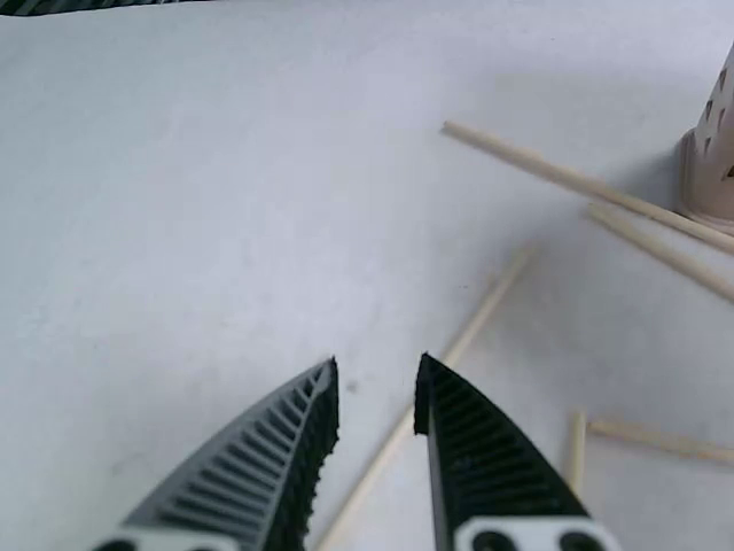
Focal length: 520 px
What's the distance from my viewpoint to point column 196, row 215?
The camera is 28.3 cm from point column 196, row 215.
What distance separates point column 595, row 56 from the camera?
Approximately 31.4 cm.
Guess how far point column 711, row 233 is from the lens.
Approximately 22.8 cm.
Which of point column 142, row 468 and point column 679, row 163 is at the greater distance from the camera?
Point column 679, row 163 is more distant.
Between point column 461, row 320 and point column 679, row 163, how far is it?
Approximately 14.0 cm.
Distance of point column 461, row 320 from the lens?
Depth: 22.4 cm.
